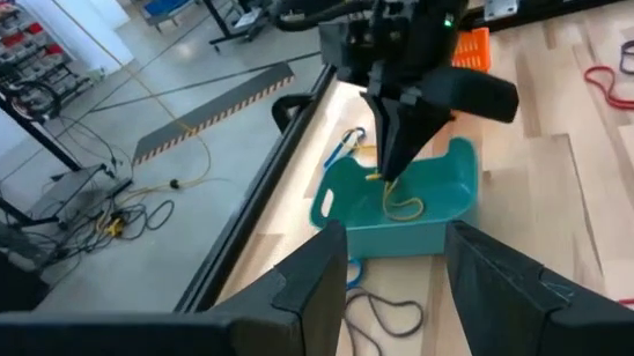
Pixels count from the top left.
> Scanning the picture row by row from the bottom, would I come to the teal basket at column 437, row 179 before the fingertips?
No.
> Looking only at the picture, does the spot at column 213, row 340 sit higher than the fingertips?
No.
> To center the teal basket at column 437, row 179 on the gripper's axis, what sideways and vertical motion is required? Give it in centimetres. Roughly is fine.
The gripper should go 7 centimetres to the right and 9 centimetres down.
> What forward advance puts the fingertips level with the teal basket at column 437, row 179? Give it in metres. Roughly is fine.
About 0.27 metres.
